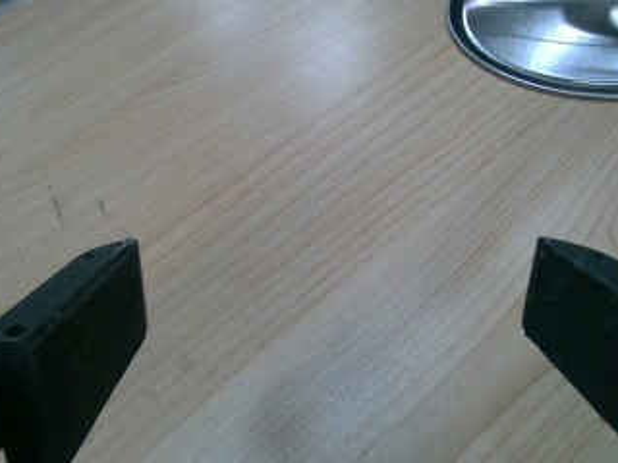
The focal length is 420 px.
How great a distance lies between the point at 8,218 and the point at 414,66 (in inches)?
9.11

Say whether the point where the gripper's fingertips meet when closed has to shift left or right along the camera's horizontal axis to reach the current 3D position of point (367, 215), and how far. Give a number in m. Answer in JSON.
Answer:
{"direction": "right", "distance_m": 0.021}

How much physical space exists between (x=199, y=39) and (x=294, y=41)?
69 mm

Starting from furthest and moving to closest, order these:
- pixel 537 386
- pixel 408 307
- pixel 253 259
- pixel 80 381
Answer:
pixel 253 259
pixel 408 307
pixel 537 386
pixel 80 381

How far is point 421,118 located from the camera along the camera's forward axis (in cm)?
20.2

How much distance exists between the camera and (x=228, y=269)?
176 millimetres

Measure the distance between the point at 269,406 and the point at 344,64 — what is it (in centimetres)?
18.1

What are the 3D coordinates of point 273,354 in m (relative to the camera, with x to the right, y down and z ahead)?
(-0.013, 0.045, 0.153)

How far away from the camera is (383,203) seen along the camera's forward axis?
18.0 centimetres

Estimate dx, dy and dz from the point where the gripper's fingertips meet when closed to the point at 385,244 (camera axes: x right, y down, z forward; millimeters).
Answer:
(26, -3, 55)

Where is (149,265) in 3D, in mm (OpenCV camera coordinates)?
(-71, 15, 185)

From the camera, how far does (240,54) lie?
258mm

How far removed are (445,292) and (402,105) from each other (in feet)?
0.330

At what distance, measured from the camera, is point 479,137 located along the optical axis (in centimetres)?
18.9

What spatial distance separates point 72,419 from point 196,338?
0.096m

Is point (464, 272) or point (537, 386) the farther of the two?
point (464, 272)

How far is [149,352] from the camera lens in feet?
0.530

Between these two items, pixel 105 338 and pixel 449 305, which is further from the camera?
pixel 449 305

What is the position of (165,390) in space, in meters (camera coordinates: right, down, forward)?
(-0.053, 0.059, 0.153)

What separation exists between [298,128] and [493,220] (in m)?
0.103

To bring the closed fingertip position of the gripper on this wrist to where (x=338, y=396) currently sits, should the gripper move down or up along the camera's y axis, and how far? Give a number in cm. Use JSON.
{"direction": "down", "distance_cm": 4.8}

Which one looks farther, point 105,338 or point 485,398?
point 485,398

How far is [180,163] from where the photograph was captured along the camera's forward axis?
21.6cm

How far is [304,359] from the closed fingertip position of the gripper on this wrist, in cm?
5.3

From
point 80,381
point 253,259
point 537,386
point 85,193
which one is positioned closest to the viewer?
point 80,381

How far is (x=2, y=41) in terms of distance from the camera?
0.331 metres

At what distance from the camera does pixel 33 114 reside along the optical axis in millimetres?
266
